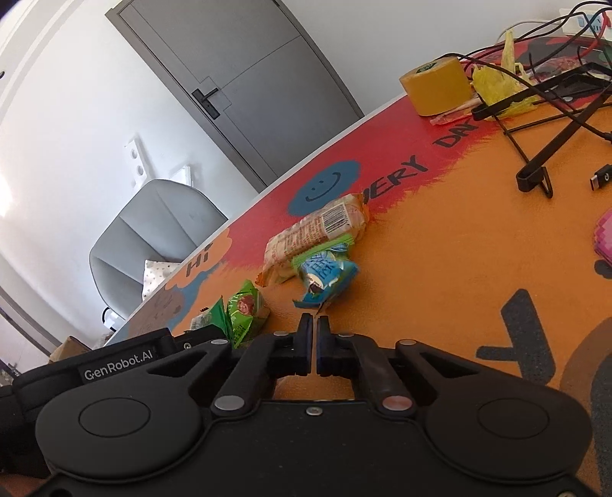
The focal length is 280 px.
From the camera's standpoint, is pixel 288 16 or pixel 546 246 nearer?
pixel 546 246

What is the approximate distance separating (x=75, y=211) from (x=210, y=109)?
1249mm

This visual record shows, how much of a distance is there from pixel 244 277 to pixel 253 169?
1.605 meters

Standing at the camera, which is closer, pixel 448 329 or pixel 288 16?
pixel 448 329

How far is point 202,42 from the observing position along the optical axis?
49.97 inches

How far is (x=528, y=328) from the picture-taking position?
0.097 meters

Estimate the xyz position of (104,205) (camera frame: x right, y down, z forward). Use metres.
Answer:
(-1.459, -0.327, 1.582)

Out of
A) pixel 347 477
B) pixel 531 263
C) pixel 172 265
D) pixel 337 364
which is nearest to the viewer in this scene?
pixel 347 477

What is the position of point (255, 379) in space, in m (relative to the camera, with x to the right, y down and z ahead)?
(-0.015, 0.033, 0.068)

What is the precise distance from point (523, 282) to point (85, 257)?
8.103 feet

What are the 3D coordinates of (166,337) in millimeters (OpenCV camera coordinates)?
(-63, 36, 106)

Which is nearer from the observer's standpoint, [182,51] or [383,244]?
[383,244]

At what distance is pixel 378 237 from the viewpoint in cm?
20.0

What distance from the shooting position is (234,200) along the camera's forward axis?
1833mm

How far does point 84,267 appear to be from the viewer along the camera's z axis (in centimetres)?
174.3

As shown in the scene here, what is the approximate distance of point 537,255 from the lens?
113 millimetres

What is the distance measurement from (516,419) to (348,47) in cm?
152.4

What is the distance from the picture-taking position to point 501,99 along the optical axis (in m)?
0.195

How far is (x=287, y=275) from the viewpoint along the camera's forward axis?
224 mm

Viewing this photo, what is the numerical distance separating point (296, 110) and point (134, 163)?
1085 mm

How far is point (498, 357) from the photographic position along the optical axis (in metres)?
0.098

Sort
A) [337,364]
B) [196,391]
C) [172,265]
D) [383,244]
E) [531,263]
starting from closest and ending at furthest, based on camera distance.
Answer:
[196,391] < [337,364] < [531,263] < [383,244] < [172,265]

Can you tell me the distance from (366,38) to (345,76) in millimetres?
543
